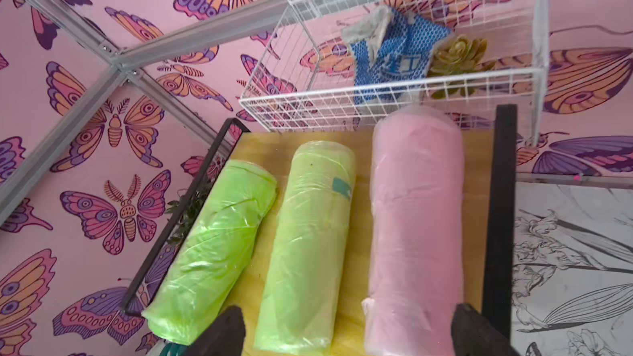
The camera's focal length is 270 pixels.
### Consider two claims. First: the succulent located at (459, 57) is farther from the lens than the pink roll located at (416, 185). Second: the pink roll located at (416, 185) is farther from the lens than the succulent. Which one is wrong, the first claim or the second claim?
The second claim

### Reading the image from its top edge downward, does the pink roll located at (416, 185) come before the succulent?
No

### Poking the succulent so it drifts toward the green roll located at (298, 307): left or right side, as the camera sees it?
Right

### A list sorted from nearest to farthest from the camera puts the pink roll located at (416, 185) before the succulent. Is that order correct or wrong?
Correct

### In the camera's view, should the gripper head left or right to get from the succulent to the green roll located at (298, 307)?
Left

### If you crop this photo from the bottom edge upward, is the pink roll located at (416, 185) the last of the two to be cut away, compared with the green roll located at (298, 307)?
Yes

